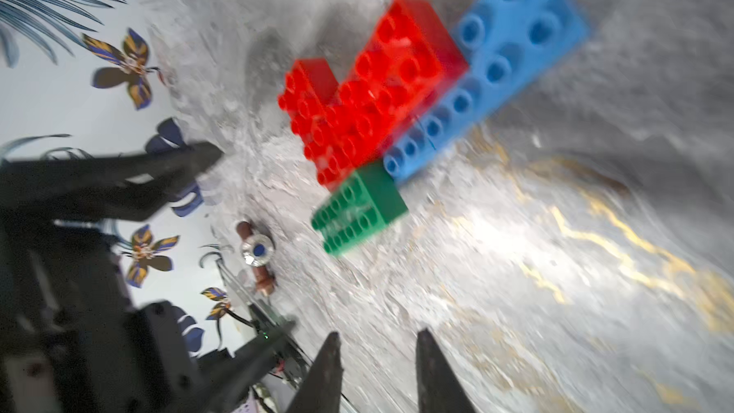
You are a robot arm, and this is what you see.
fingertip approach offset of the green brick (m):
0.06
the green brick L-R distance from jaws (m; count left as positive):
+0.01
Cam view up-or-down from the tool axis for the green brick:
up
